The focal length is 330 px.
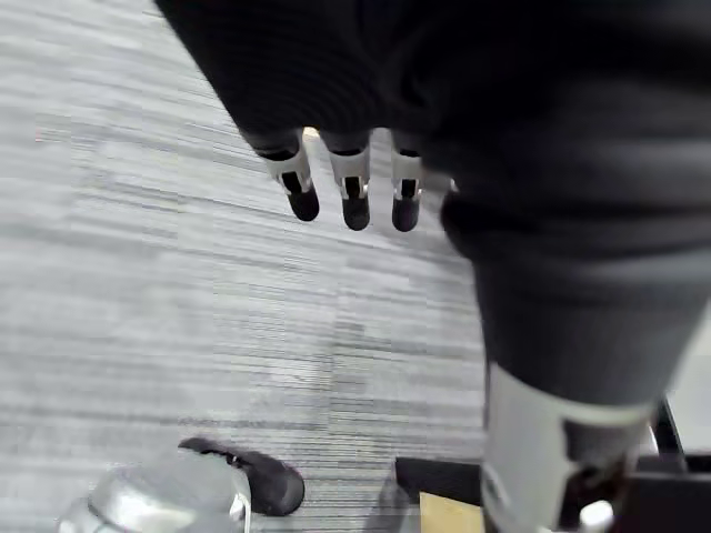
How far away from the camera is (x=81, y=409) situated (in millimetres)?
506

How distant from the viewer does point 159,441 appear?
518mm

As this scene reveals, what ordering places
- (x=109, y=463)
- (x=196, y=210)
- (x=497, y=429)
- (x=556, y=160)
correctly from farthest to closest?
(x=196, y=210), (x=109, y=463), (x=497, y=429), (x=556, y=160)

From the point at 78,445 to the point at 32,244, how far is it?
0.349m

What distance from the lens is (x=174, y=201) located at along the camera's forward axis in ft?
2.211

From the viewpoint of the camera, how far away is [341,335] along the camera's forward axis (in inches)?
25.67

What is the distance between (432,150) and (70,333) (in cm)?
68.7

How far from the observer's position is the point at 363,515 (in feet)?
1.821

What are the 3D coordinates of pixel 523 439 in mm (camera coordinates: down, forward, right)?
(38, 79, 37)

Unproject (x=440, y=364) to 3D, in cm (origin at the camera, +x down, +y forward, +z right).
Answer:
(18.0, 68.9, 15.5)

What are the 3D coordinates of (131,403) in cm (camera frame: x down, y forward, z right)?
(19.8, 52.5, -36.4)

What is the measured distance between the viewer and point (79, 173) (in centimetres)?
65.1

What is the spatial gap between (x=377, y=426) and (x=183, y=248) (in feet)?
1.612

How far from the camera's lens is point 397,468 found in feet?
1.878

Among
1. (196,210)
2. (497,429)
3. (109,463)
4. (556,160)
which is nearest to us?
(556,160)

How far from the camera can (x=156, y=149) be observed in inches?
27.97

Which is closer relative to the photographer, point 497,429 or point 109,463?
point 497,429

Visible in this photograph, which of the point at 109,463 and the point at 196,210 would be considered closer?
the point at 109,463

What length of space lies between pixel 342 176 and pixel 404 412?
0.575m

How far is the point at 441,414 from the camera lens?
2.140 ft

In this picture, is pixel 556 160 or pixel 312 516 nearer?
pixel 556 160

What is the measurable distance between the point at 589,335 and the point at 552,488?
0.044 meters

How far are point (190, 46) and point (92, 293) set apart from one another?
666 millimetres
